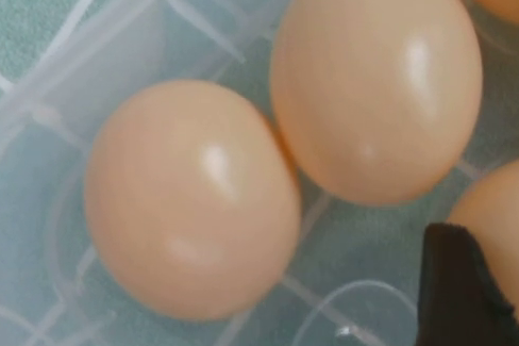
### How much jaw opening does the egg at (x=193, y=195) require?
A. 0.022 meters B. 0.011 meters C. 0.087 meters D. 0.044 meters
D.

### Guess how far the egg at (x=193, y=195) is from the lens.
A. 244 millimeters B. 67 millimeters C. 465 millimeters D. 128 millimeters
D.

